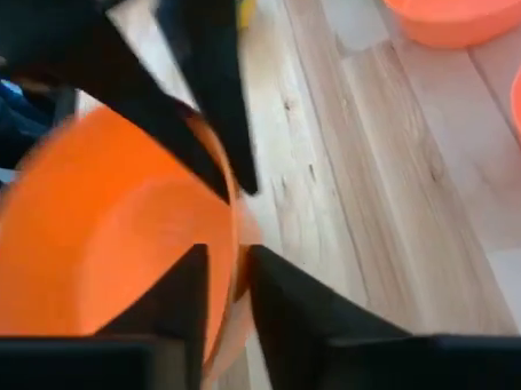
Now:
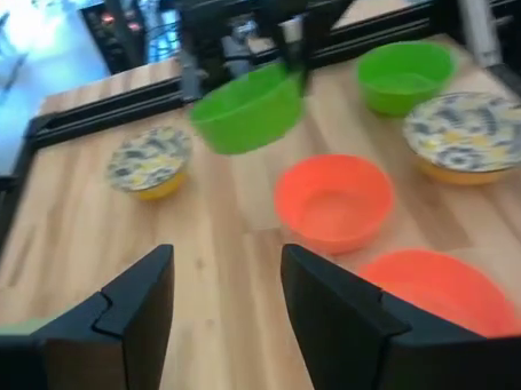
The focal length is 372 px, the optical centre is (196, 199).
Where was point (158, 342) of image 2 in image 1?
on the gripper
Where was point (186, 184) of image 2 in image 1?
[257, 19]
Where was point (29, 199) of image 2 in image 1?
hidden
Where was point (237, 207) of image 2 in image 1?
[327, 29]
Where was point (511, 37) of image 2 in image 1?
out of view
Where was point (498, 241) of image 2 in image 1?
out of view
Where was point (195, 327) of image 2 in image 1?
[292, 174]
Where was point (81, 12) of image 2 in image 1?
out of view
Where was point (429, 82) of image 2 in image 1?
out of view
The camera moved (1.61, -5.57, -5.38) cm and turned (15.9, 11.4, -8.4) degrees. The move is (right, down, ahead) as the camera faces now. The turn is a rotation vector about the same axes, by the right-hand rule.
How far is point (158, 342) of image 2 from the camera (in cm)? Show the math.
Same point in image 1: it moves with the camera, so can't triangulate
Depth by eye ≈ 8.4 cm
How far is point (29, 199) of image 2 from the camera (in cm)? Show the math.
Same point in image 1: hidden, so can't triangulate
Depth by eye ≈ 61.5 cm
